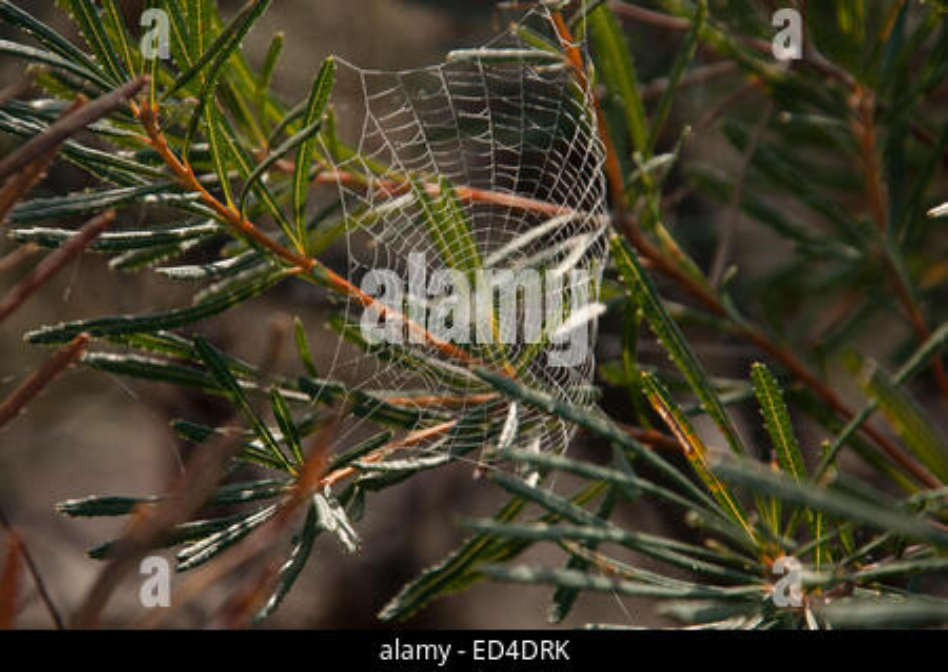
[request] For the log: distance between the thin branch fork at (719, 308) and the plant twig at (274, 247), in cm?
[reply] 13.9 cm.
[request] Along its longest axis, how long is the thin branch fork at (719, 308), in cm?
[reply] 16.8 cm.
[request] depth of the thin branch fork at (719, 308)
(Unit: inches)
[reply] 16.4 in.
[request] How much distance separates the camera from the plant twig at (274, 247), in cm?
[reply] 33.9 cm.
